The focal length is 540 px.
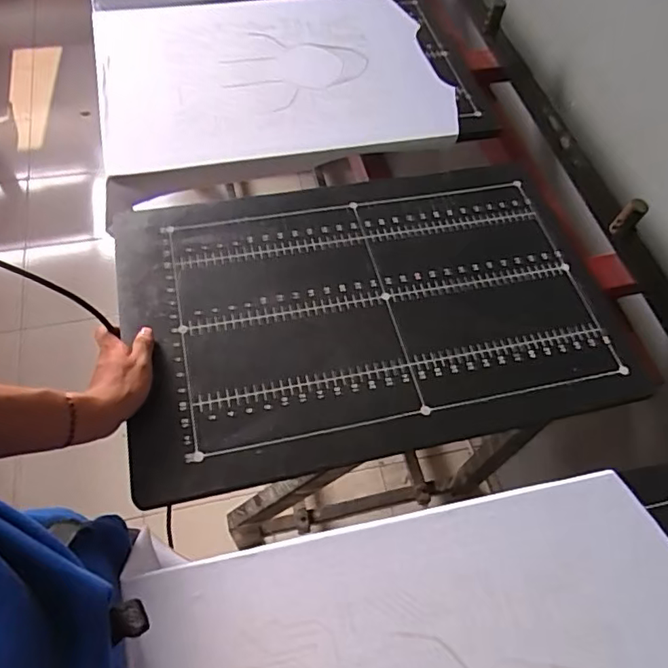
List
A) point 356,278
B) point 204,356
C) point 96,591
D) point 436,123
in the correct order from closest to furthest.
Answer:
point 96,591 → point 204,356 → point 356,278 → point 436,123

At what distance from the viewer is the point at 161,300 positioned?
663 millimetres

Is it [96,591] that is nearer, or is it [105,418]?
[96,591]

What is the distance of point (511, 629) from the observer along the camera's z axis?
1.628ft

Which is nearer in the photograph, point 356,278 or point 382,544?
point 382,544

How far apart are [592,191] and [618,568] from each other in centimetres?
57.6

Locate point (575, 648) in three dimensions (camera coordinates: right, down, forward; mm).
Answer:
(223, 291, 492)

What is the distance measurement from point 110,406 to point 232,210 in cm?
33.1

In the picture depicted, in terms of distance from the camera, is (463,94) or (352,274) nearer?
(352,274)

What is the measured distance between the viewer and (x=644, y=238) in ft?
2.434

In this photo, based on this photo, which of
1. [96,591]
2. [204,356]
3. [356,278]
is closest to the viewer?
[96,591]

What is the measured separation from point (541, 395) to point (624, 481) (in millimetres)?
125

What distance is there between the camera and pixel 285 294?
67.9cm

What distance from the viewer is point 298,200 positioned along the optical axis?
2.503 feet

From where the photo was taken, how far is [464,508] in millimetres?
552

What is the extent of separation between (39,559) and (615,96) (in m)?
1.058

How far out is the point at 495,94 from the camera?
1048 millimetres

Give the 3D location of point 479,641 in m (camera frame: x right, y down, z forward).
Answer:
(0.134, 0.283, 0.490)

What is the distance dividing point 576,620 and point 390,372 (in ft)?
1.002

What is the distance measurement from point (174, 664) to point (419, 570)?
0.778 feet

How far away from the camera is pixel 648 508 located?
22.55 inches

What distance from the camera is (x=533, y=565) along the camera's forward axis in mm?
522

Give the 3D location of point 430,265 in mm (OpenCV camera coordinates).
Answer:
(127, -90, 714)
